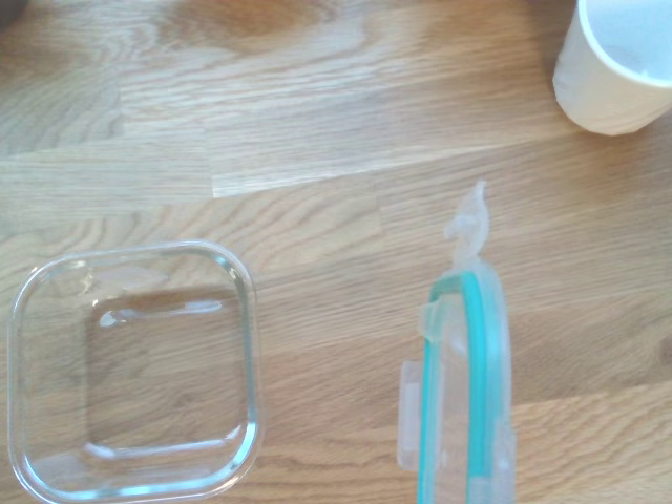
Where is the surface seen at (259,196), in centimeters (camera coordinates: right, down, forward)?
(-5.3, -3.7, 39.1)

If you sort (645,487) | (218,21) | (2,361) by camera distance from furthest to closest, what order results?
1. (218,21)
2. (2,361)
3. (645,487)

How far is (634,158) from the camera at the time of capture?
383mm

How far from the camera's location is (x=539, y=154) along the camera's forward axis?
38.7 centimetres

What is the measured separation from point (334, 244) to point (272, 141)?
78mm

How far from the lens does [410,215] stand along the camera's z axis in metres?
0.38

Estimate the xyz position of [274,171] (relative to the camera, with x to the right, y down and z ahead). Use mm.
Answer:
(-44, -53, 393)

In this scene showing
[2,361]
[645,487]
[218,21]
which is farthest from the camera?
[218,21]

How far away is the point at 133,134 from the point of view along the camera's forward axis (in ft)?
1.32

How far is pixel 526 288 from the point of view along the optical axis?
37.1 centimetres

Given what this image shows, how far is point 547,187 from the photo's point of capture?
38.2cm

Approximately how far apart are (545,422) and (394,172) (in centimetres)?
17.0

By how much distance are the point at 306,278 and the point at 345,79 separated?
0.13m

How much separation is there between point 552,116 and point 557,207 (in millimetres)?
58

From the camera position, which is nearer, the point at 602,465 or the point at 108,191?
the point at 602,465

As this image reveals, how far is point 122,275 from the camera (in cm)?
38.6

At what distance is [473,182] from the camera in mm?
385

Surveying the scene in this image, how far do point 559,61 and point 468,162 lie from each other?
78 millimetres

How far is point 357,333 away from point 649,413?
169mm

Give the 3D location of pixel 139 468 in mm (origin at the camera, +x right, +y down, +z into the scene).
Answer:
(-118, 122, 363)

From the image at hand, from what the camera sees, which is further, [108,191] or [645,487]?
[108,191]

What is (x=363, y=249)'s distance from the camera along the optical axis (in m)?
0.38
